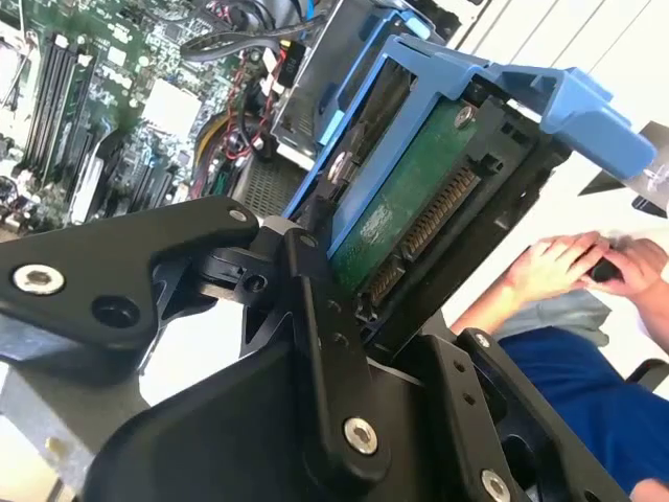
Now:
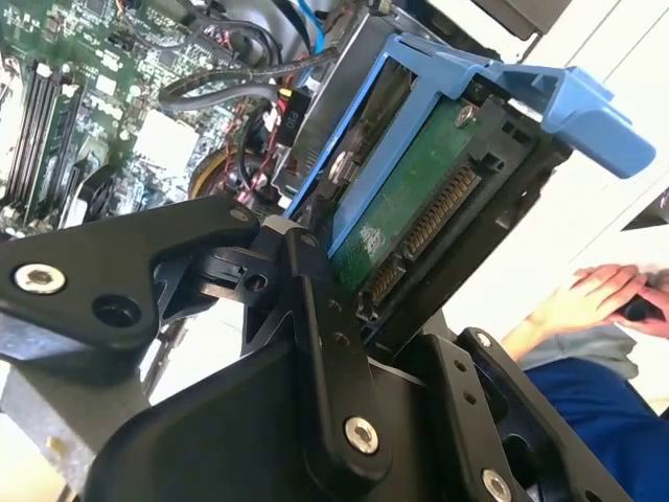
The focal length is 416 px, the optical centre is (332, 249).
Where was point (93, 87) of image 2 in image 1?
[105, 58]
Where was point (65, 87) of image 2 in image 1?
[81, 57]
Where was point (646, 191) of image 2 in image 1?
hidden
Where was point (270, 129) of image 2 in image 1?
[266, 93]
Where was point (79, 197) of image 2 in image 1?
[96, 155]
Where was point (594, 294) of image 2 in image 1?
[562, 258]
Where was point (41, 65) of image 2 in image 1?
[59, 36]
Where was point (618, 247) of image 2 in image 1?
[584, 212]
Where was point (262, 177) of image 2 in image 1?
[259, 141]
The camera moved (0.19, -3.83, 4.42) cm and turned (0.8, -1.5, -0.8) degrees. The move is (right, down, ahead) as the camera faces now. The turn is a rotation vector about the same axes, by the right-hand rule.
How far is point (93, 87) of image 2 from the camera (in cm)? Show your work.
In image 1: (105, 58)
Lens distortion: small
Corrected for the turn = (105, 58) rotated by (-0.8, 1.5, 0.8) degrees = (123, 65)
Disparity in x = 123 - 93 = 30 px
Pixels from centre = 123 - 332 = -209 px
Depth = (focal length * move right - pixels from centre * move ahead) / disparity = (416 * 0.19 - (-209) * 4.42) / 30 = (79.04 - (-923.78)) / 30 = 1002.82 / 30 = 33.4 cm
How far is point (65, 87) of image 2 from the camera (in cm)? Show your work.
In image 1: (81, 57)
Lens distortion: small
Corrected for the turn = (81, 57) rotated by (-0.8, 1.5, 0.8) degrees = (100, 64)
Disparity in x = 100 - 65 = 35 px
Pixels from centre = 100 - 332 = -232 px
Depth = (focal length * move right - pixels from centre * move ahead) / disparity = (416 * 0.19 - (-232) * 4.42) / 35 = (79.04 - (-1025.44)) / 35 = 1104.48 / 35 = 31.6 cm
